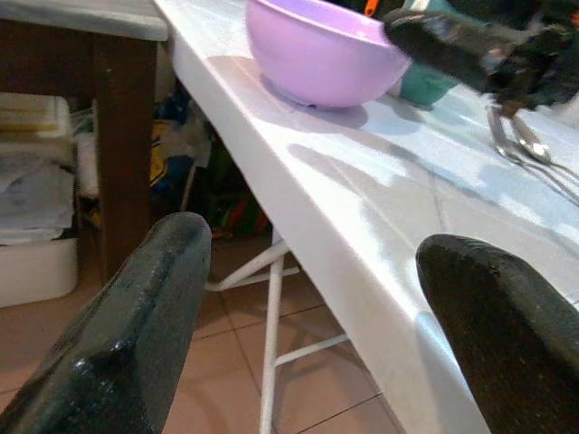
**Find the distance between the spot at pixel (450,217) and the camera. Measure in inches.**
It's roughly 8.9 inches from the lens.

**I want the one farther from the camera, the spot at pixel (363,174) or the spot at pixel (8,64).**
the spot at pixel (8,64)

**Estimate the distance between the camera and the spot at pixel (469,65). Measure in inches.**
7.5 inches from the camera.

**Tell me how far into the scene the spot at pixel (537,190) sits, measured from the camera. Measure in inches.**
Roughly 12.2 inches from the viewpoint.

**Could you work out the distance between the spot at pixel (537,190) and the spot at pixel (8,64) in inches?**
My estimate is 19.4 inches.

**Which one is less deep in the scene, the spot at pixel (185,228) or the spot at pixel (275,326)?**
the spot at pixel (185,228)

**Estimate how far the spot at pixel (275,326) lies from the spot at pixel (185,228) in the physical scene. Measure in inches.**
About 27.2 inches apart.

